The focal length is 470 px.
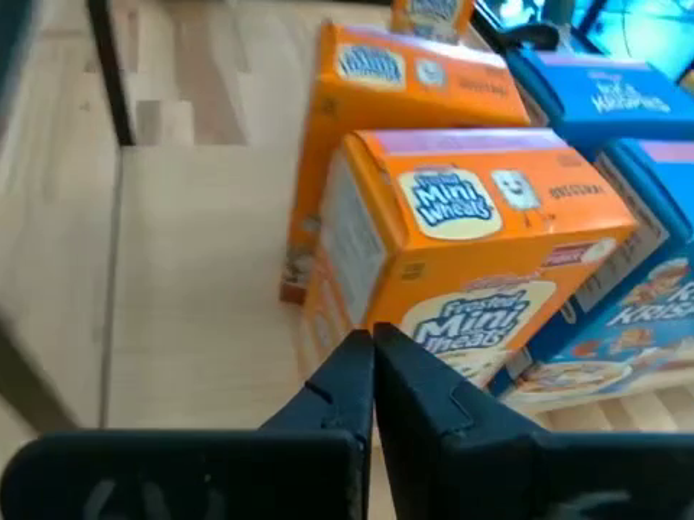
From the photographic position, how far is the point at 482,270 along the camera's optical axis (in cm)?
12.0

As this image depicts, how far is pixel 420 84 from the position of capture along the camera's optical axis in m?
0.149

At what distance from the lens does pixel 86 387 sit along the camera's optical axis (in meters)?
0.232

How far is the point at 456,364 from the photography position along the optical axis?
16.2 cm

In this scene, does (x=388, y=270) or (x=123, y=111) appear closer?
(x=388, y=270)

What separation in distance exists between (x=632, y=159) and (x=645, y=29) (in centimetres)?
404.5

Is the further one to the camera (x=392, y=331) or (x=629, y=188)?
(x=629, y=188)

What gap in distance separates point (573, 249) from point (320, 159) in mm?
84

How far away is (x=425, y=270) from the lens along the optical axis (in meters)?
0.114

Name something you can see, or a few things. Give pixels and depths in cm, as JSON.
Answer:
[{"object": "orange boxes", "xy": [466, 246], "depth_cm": 11.1}]

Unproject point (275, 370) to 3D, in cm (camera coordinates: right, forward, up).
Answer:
(-3.3, 21.3, -5.0)

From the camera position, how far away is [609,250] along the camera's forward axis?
0.131 m

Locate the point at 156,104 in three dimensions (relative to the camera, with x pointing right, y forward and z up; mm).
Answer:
(-159, 387, 130)

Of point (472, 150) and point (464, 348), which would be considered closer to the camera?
point (472, 150)

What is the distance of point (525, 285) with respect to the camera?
0.433 feet

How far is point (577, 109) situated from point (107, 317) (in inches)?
8.27

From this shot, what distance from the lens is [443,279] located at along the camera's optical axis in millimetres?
119

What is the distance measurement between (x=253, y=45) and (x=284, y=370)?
38.5 cm
